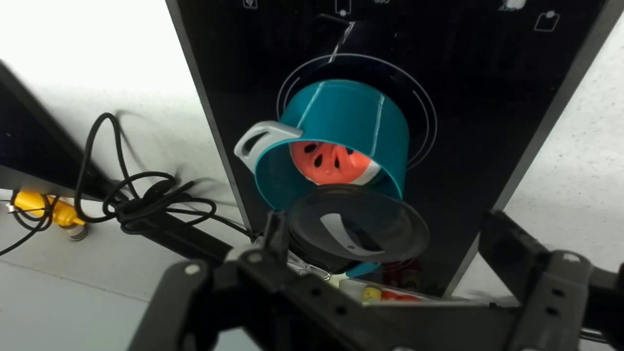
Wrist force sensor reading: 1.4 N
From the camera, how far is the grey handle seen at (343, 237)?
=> Approx. 11.7 in
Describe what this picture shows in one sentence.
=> A robot's gripper is near a teal toy pot on a black cooktop, with a red item like a watermelon slice inside the pot and a dark, round, shiny lid-like object in front of it.
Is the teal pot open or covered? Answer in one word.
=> Open
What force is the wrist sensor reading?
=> 1.4 N
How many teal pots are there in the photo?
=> Just one
